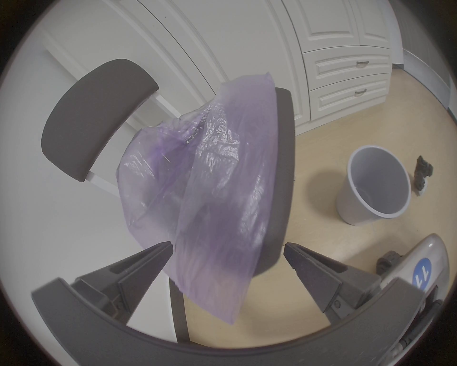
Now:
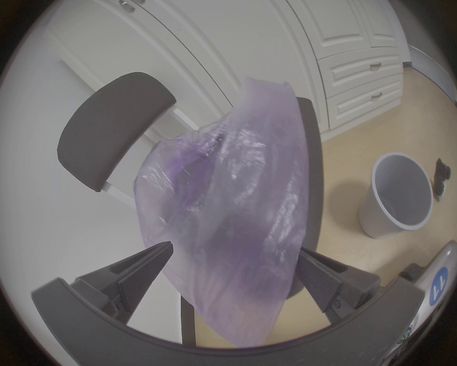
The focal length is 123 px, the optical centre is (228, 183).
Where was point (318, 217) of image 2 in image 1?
[285, 196]
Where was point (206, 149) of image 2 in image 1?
[187, 137]
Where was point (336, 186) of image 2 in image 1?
[314, 174]
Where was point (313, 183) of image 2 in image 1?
[282, 166]
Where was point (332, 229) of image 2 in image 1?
[310, 215]
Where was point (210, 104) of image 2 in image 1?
[193, 92]
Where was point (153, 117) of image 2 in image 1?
[135, 104]
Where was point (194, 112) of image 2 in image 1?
[176, 99]
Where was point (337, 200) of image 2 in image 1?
[315, 188]
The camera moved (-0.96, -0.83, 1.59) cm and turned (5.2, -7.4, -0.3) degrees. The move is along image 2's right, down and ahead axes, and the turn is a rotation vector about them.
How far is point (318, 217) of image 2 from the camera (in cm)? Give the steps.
Same point in image 1: (285, 196)
Lens distortion: too large to triangulate
Depth by eye ~ 10.8 cm
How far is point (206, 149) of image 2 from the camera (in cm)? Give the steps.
Same point in image 1: (187, 137)
Lens distortion: small
Without the rotation = (187, 137) rotated by (-5.2, 7.4, 0.3) degrees = (205, 150)
Disparity in x = 205 - 206 = -1 px, too small to triangulate
Depth by eye ~ 26.3 cm
